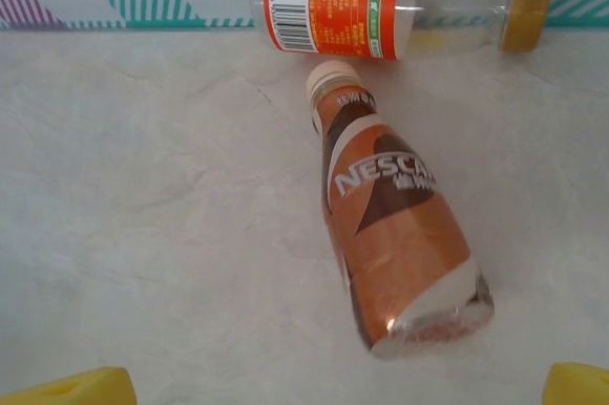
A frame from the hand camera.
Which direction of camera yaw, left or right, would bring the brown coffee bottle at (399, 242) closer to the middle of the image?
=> Right.
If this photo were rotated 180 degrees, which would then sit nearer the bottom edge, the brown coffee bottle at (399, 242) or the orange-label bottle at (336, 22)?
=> The orange-label bottle.
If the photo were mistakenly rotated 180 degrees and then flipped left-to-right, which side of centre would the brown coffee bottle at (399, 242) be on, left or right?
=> Right.
